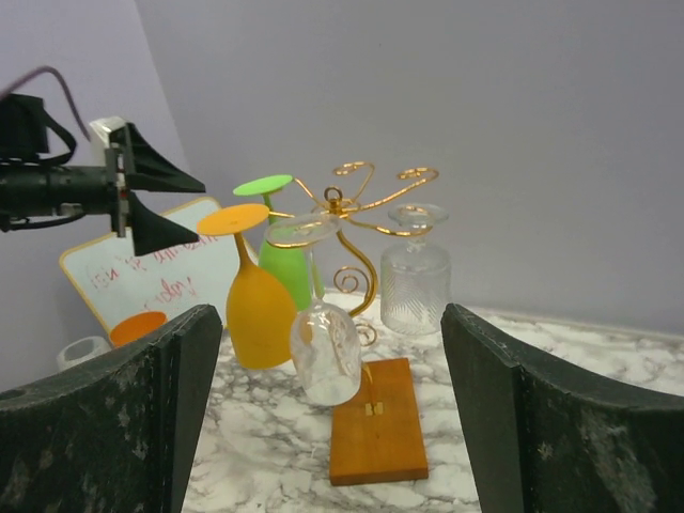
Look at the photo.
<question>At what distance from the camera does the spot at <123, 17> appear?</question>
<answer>89.9 cm</answer>
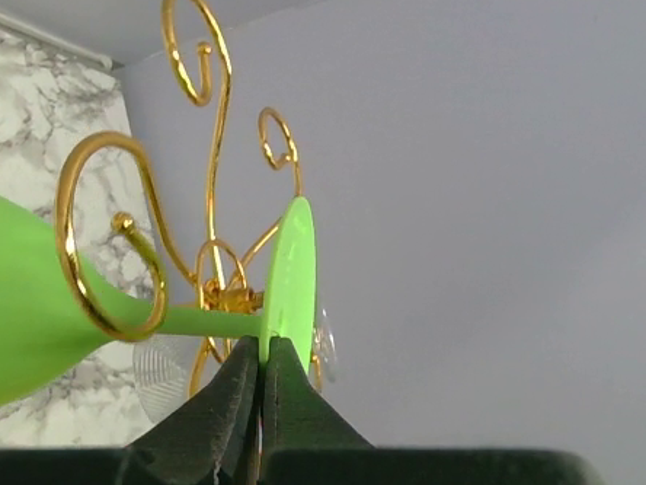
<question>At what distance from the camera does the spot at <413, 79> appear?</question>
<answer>76.5 cm</answer>
